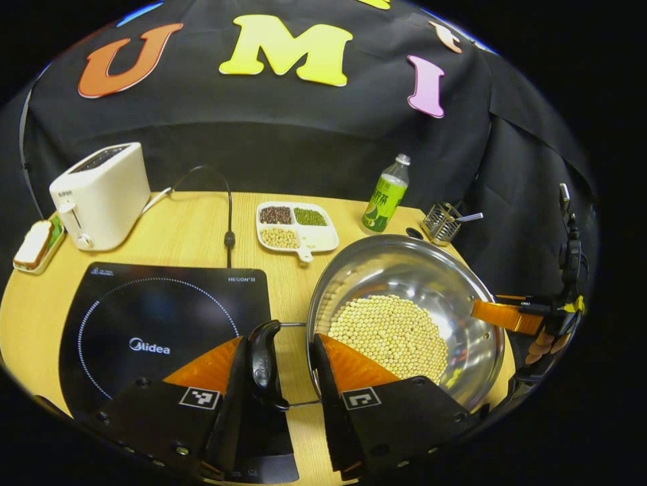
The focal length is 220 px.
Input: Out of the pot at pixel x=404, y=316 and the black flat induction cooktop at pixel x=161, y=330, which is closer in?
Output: the black flat induction cooktop
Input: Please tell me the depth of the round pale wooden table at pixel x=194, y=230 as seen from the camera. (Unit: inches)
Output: 13.7 in
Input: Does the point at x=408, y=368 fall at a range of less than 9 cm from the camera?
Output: no
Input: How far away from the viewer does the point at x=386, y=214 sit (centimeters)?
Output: 44.1 cm
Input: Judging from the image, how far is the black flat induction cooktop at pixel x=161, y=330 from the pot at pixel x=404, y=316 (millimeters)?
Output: 275 mm
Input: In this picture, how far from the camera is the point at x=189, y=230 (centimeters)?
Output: 34.3 cm
